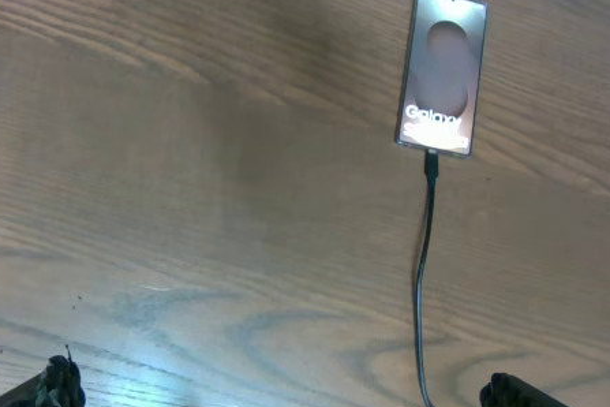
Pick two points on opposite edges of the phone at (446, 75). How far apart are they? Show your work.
Real size ~ 7.7 cm
Endpoints: (405, 70), (480, 79)
Size in the image = sqrt((480 - 405)**2 + (79 - 70)**2) = 76 px
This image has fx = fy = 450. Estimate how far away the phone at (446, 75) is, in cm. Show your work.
Distance = focal length * real size / size in the image = 450 * 7.7 / 76 = 45.6 cm
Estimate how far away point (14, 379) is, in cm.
36.4
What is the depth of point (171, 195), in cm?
39.4
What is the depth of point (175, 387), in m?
0.384
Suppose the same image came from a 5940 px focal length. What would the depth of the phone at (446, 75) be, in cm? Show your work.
Distance = focal length * real size / size in the image = 5940 * 7.7 / 76 = 601.8 cm
